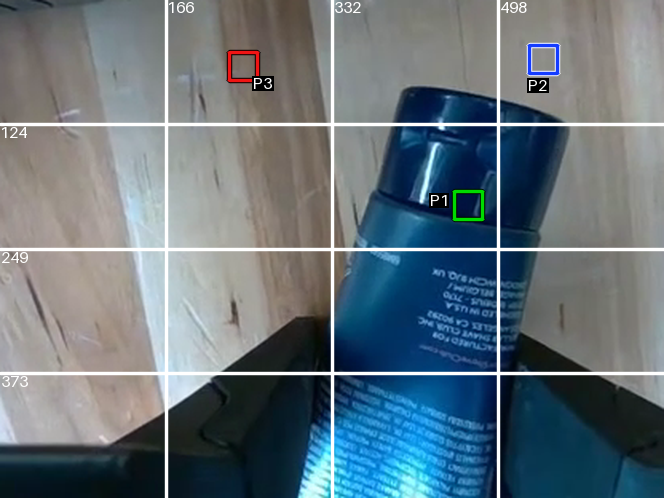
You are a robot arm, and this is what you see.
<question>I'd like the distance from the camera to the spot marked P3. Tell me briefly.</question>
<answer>9.7 centimeters or so.</answer>
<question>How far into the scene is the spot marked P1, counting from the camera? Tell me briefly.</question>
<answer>Its depth is about 7.7 centimeters.</answer>
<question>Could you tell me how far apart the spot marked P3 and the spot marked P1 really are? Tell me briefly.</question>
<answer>5.0 centimeters or so.</answer>
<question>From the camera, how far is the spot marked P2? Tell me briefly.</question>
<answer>It's roughly 9.4 centimeters from the lens.</answer>
